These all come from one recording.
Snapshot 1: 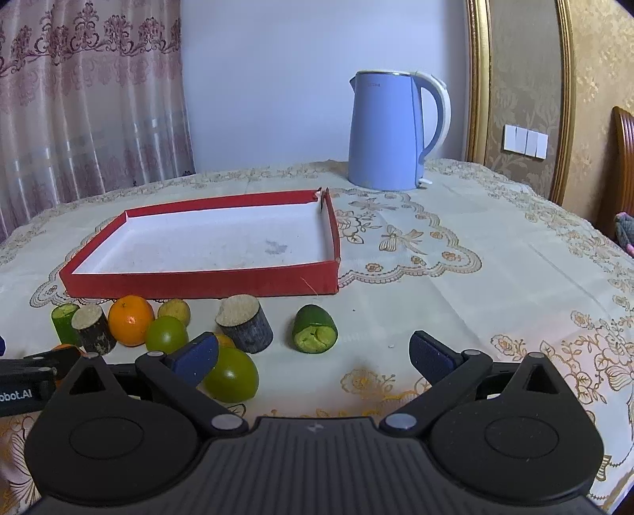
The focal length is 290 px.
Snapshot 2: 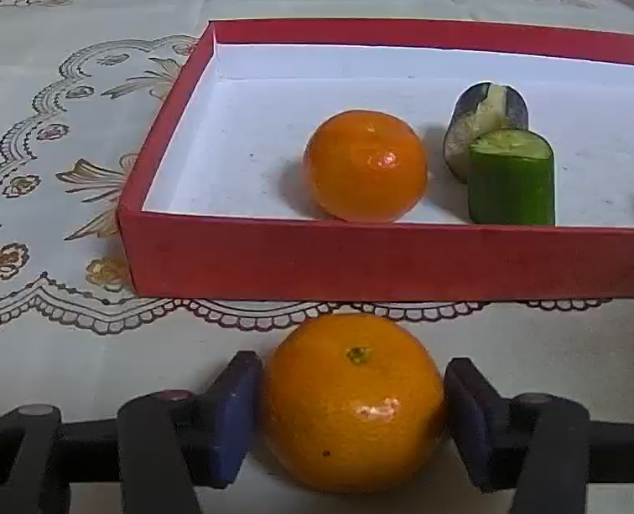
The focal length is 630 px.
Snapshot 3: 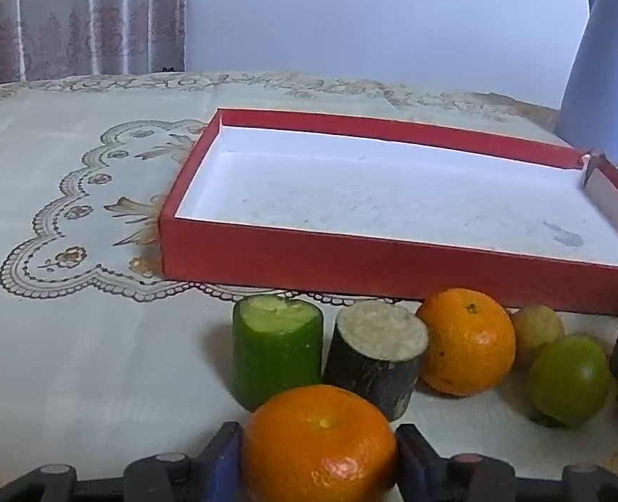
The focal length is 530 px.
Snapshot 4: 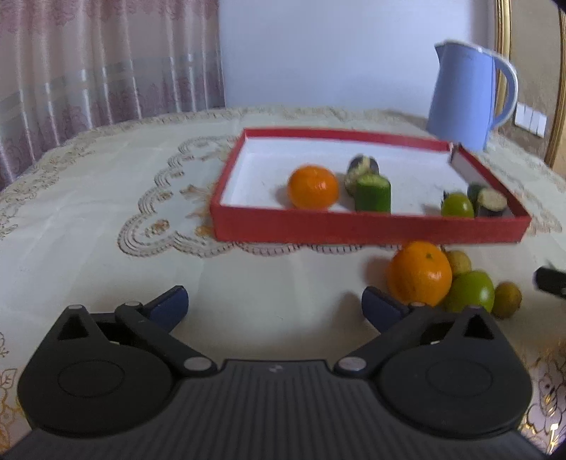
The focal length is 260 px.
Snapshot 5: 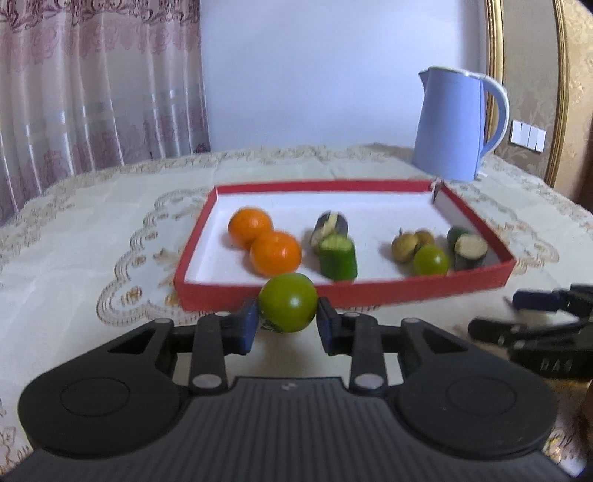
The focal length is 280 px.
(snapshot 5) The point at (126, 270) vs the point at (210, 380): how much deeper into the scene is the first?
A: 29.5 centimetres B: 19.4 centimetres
B
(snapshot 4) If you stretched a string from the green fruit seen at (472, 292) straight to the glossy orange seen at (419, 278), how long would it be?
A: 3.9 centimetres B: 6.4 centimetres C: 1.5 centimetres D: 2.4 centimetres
A
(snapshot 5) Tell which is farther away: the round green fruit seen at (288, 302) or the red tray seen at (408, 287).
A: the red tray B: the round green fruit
A
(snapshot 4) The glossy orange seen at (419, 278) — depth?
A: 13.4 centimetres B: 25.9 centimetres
A
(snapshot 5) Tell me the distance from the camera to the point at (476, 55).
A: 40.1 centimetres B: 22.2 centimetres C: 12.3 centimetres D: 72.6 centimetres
D
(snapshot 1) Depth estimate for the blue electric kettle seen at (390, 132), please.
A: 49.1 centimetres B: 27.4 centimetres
A
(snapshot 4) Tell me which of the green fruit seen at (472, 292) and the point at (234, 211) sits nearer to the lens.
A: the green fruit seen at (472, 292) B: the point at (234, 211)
A
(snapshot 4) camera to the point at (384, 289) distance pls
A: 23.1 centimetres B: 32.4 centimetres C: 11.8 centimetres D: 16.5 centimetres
D
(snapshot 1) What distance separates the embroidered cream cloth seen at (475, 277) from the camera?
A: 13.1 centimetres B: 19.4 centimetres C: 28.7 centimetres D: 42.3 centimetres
C
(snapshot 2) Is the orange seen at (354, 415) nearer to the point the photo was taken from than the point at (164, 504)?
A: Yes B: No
B
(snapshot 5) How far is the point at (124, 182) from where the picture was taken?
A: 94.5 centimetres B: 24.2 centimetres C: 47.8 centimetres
C
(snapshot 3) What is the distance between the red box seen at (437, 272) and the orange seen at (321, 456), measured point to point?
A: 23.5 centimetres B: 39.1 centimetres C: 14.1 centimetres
C
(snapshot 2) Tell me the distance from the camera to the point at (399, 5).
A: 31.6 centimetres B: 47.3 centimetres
B
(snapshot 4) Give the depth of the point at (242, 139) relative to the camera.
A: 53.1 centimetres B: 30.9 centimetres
B
